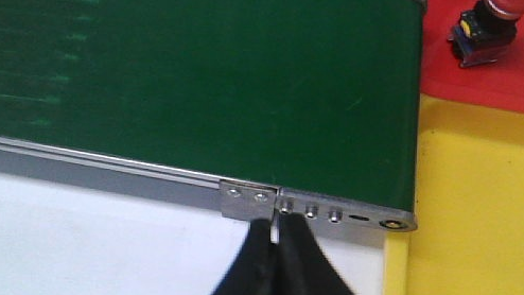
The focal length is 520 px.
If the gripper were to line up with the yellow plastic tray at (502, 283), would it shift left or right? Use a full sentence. In this image, the yellow plastic tray sits on the gripper's right.
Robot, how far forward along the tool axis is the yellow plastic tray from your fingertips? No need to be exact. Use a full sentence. The yellow plastic tray lies ahead of the gripper tips, along the gripper axis, by 7 inches.
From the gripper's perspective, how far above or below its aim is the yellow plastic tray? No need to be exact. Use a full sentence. In the gripper's frame, the yellow plastic tray sits relative to its pointing line, up or down, at 6 inches down.
